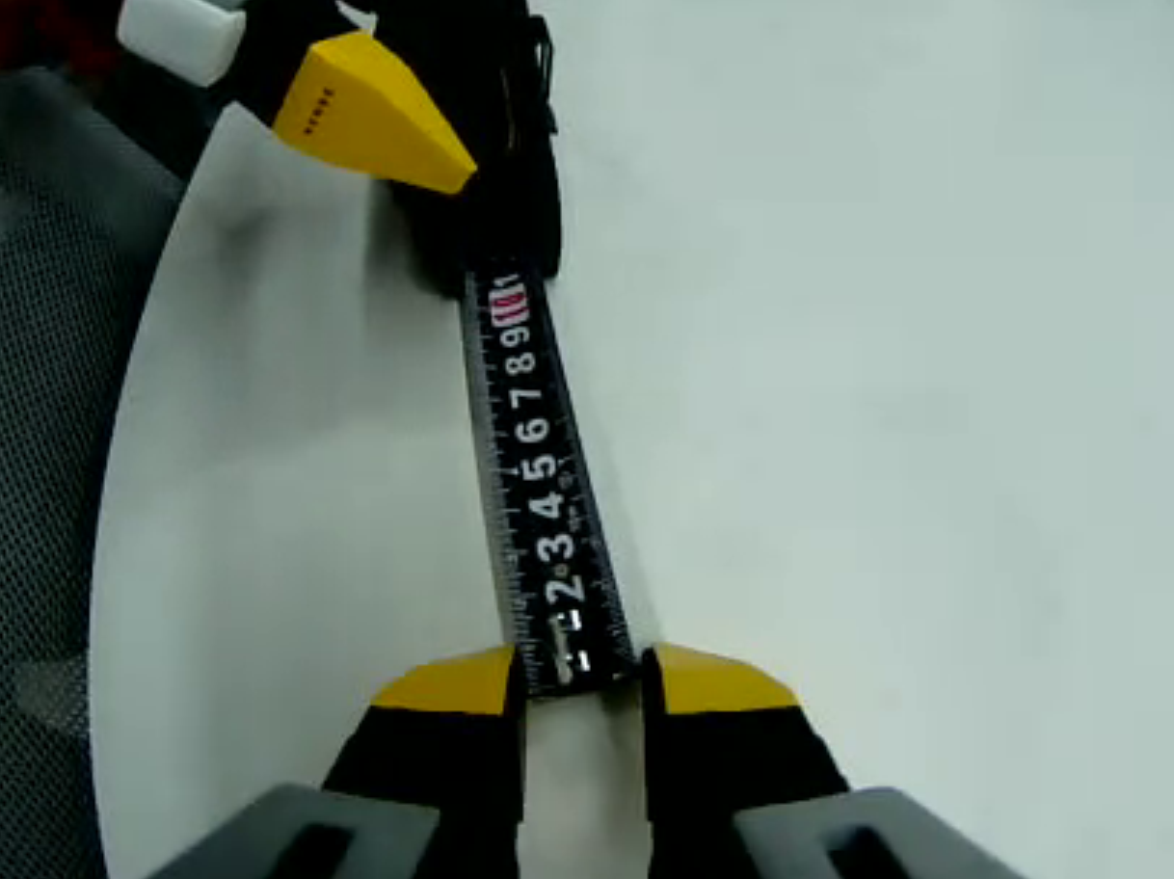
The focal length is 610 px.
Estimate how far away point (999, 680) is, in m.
0.110
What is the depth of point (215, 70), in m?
0.111
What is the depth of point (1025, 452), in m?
0.142
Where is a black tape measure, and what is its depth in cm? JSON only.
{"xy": [550, 550], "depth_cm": 12.8}
